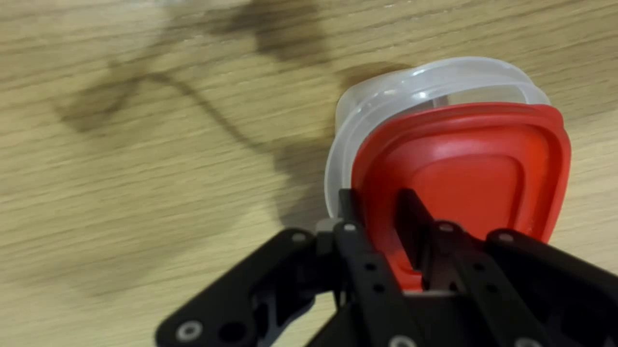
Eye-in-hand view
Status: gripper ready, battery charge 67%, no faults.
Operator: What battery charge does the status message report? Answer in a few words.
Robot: 67%
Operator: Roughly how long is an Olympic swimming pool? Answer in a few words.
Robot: 50 metres
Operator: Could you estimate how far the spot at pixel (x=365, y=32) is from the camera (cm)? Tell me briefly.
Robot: Close to 20.9 cm.
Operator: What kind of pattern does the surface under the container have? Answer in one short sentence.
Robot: It has a wood grain pattern of fine, streaky lines.
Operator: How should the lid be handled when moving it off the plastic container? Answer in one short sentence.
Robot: Hold it gently by its edge and lift it slowly so the light container doesn't tip or slide.
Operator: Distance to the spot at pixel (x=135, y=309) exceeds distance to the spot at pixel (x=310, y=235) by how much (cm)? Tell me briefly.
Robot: 19.2 cm.
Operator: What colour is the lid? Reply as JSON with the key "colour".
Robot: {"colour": "red"}
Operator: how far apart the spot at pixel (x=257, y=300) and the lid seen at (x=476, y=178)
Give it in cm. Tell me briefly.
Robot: Around 13.1 cm.
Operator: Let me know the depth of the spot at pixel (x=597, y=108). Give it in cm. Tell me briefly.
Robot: Around 26.3 cm.
